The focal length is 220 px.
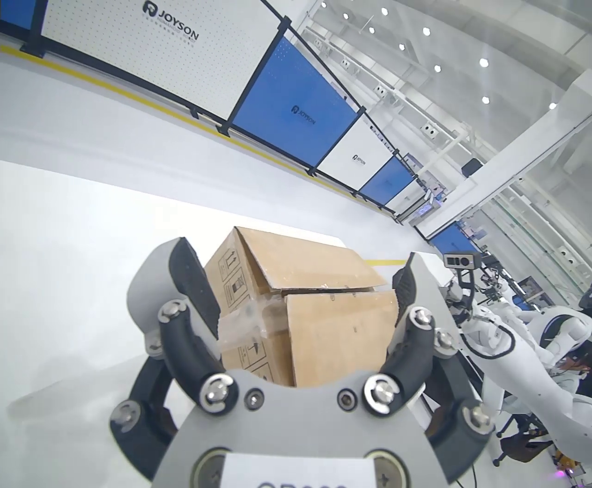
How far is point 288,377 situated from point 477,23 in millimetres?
11061

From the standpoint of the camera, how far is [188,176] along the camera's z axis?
5.086ft

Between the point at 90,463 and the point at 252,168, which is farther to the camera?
the point at 252,168

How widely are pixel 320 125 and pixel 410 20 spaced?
28.764ft

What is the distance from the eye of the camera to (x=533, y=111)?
6.030 m

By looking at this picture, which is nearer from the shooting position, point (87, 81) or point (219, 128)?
point (87, 81)

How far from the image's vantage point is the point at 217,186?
170.3cm

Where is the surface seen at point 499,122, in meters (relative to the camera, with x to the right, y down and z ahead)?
(6.321, -3.903, 6.599)

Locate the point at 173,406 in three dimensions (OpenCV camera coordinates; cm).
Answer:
(-15.5, 19.6, 25.4)

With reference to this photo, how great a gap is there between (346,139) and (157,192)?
275.8 centimetres

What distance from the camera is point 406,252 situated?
4.452 metres

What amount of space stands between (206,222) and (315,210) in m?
2.303

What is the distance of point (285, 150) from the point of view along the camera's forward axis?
9.625 feet

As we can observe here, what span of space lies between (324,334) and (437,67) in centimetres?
1075.8

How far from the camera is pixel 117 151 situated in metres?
1.248

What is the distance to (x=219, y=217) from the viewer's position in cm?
54.8

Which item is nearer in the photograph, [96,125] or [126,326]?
[126,326]

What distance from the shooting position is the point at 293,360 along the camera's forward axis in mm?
204

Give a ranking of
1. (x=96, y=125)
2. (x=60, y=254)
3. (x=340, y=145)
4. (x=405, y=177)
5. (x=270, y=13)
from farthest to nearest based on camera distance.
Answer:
(x=405, y=177) → (x=340, y=145) → (x=270, y=13) → (x=96, y=125) → (x=60, y=254)

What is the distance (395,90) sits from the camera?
312.45 inches

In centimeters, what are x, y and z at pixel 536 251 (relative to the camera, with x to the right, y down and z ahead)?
(710.2, 23.3, 621.6)

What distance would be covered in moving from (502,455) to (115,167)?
12.057 feet

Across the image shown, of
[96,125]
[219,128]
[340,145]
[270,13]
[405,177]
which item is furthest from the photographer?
[405,177]
